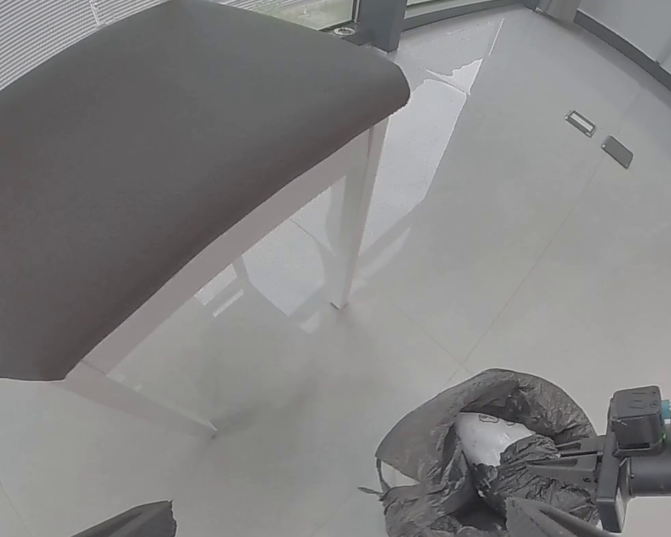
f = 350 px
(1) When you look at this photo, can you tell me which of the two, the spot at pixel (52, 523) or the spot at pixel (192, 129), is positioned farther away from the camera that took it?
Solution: The spot at pixel (52, 523)
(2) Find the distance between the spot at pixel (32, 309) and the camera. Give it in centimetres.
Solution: About 15.5 cm
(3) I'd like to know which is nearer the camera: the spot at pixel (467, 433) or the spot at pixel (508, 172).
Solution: The spot at pixel (467, 433)
